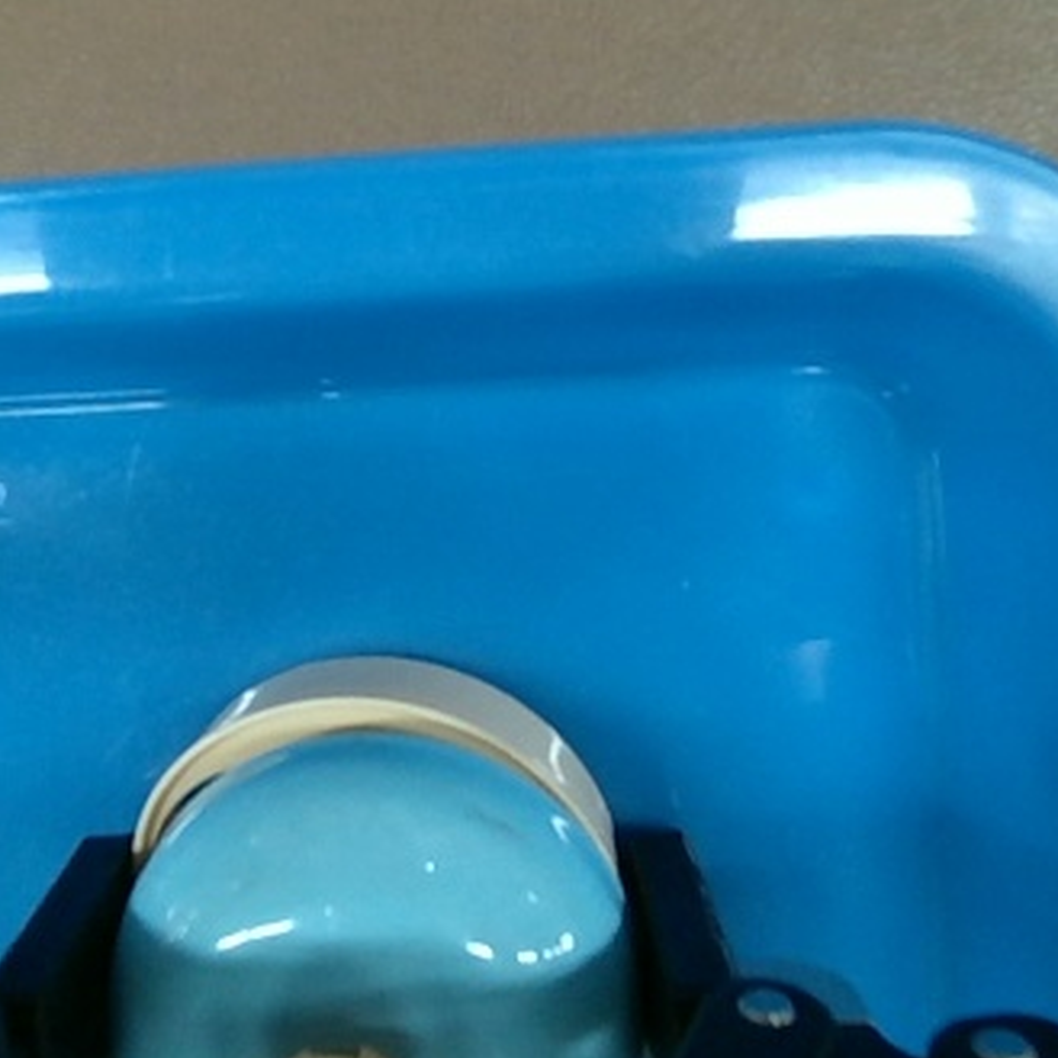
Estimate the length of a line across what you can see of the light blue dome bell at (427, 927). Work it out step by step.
Real size ≈ 5.3 cm
Endpoints: (123, 927), (628, 927)
Size in pixels = 628 - 123 = 505 px
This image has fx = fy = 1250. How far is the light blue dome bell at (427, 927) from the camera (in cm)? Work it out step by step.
Depth = focal length * real size / size in pixels = 1250 * 5.3 / 505 = 13.1 cm
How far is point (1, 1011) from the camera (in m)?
0.115
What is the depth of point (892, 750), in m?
0.150
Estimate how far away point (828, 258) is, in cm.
11.8
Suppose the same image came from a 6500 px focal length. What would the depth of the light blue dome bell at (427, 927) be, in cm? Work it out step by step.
Depth = focal length * real size / size in pixels = 6500 * 5.3 / 505 = 68.2 cm
